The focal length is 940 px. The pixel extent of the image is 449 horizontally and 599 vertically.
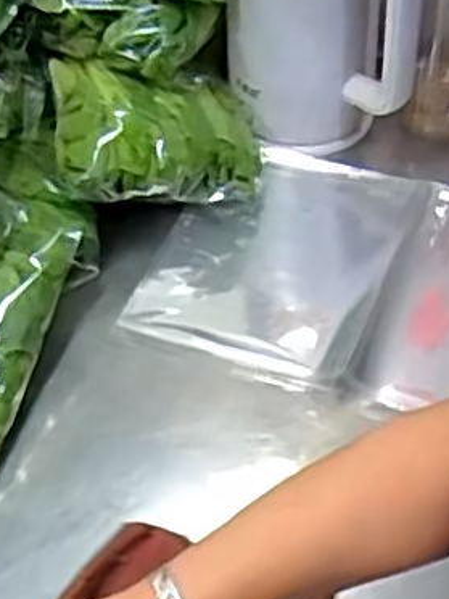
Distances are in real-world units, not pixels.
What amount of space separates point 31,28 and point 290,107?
0.793 feet

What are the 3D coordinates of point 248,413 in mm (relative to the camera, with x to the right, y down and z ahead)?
(19, 86, 716)

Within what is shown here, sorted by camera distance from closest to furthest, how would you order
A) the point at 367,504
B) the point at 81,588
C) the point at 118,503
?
1. the point at 367,504
2. the point at 81,588
3. the point at 118,503

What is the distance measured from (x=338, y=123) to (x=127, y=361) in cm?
30.6

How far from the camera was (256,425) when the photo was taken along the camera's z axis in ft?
2.324

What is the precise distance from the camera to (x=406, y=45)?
776 mm

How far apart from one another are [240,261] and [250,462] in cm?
22.8

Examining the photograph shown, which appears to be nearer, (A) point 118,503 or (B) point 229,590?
(B) point 229,590

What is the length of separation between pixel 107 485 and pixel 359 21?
0.439 metres

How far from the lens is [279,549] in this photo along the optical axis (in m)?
0.452

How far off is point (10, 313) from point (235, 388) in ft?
0.587

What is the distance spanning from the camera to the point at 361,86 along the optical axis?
0.815 m

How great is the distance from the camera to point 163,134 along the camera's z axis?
0.788m

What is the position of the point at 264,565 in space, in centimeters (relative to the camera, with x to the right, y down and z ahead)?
(1.9, 12.6, 45.1)

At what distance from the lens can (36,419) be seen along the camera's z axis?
28.41 inches

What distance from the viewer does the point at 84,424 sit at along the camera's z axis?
71.7cm

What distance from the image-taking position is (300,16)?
799mm

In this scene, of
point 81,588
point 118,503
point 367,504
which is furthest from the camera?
point 118,503

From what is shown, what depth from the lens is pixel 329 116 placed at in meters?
0.870

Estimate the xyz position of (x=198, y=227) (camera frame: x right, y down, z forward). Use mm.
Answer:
(-23, -65, 849)

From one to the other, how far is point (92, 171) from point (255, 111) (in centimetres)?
18.8

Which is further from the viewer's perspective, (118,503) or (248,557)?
(118,503)
